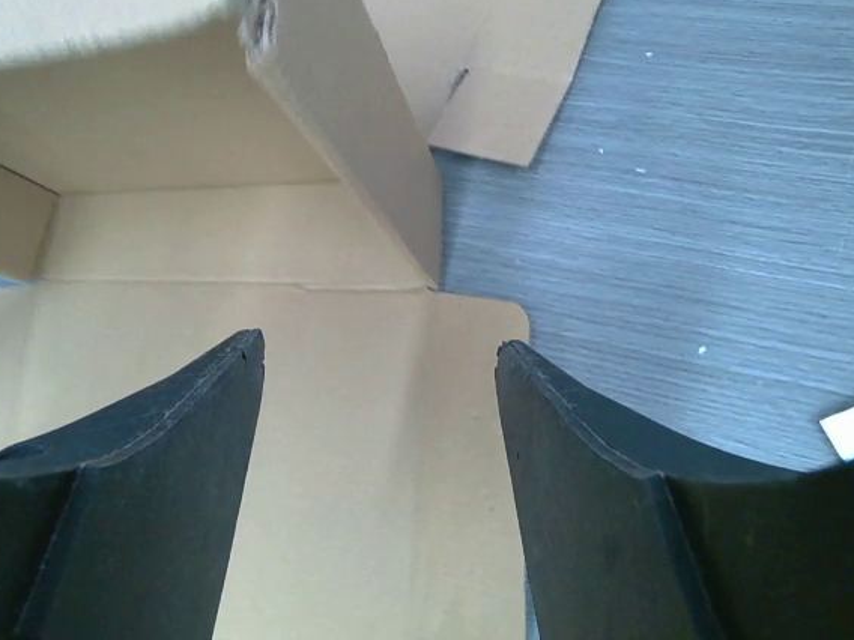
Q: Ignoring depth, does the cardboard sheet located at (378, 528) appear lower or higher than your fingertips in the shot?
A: In the shot, the cardboard sheet located at (378, 528) appears lower than the fingertips.
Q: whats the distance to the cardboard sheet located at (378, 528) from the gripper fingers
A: That's about 168mm.
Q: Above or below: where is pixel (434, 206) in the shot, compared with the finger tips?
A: In the shot, pixel (434, 206) is above the finger tips.
